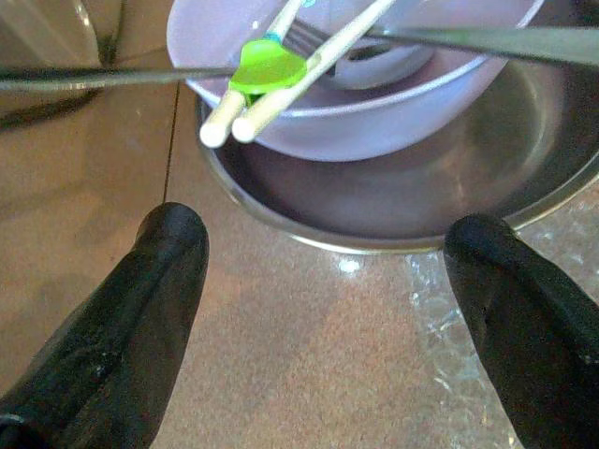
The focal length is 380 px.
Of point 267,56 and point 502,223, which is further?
point 267,56

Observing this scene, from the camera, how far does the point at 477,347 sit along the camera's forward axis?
3.38 inches

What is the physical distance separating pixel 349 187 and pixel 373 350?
0.07 m

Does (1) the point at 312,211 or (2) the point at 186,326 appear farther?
(1) the point at 312,211

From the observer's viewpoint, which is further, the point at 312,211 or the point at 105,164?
the point at 105,164

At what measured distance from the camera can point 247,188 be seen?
15.7cm

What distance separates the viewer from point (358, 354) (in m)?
0.14

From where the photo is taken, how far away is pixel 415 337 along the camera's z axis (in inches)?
5.59

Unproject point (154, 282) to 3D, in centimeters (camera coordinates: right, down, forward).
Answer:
(-2.7, 1.0, 6.9)

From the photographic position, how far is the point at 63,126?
0.806 ft

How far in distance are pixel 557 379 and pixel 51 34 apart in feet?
0.87

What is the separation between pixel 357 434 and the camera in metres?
0.13

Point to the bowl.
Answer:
(356, 104)

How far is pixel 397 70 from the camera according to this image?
0.18 meters

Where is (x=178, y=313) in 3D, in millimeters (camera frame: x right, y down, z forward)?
(-26, 18, 79)

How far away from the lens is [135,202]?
20.4 centimetres

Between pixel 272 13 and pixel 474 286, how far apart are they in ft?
0.55

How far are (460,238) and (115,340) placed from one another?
3.18 inches
